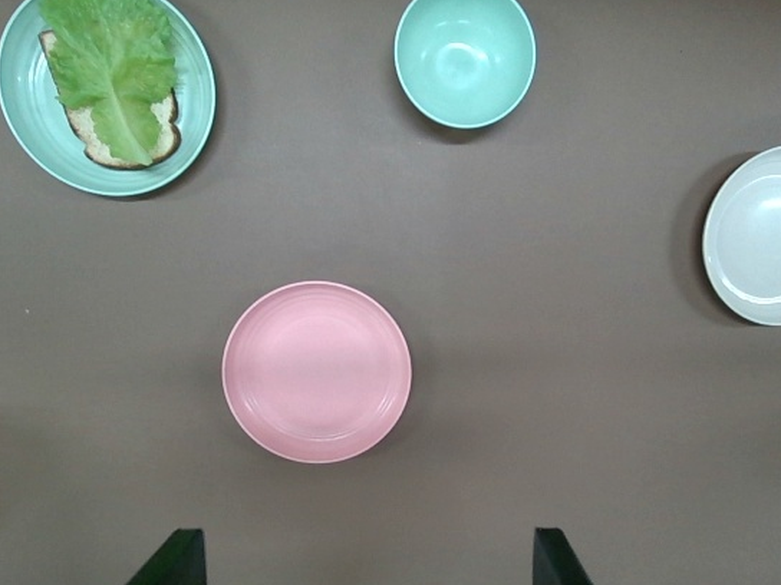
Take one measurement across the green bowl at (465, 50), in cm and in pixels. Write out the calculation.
True size ≈ 13.5 cm
Edge pixels: (394, 55), (536, 55)
Size in pixels = 536 - 394 = 142 px
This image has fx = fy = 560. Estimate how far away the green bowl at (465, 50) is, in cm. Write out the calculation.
Depth = focal length · true size / size in pixels = 560 · 13.5 / 142 = 53.2 cm
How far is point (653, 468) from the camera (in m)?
0.660
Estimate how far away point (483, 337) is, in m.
0.618
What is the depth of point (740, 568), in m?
0.691
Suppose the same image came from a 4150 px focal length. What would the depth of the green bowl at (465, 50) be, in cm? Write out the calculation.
Depth = focal length · true size / size in pixels = 4150 · 13.5 / 142 = 394.5 cm
